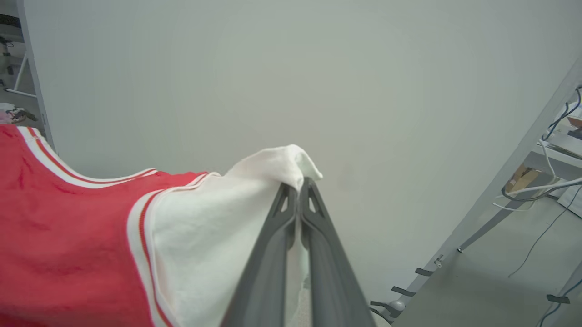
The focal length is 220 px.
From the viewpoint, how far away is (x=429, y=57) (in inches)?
14.94

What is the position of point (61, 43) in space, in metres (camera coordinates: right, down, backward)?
(-0.575, -0.301, -0.527)

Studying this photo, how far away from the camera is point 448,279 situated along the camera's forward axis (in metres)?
1.24

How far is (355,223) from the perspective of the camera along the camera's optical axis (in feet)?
1.85

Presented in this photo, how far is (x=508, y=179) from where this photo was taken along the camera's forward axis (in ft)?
1.38

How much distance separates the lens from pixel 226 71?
471 millimetres

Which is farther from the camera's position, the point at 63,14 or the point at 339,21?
the point at 63,14

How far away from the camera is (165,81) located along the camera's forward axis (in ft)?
1.68

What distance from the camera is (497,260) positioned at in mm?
1453

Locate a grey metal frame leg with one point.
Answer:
[492, 225]

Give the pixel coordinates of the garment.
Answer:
(67, 236)

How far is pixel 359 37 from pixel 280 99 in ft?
0.61

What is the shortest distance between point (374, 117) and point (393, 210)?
234 millimetres

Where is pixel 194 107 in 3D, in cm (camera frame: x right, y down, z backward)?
(-22.4, -12.9, -52.3)

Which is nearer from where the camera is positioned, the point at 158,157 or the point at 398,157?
the point at 398,157

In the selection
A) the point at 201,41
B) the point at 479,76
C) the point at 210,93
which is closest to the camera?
the point at 479,76

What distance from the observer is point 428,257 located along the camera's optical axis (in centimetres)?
56.4

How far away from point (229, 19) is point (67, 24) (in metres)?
0.43

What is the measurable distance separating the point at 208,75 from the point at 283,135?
210 millimetres
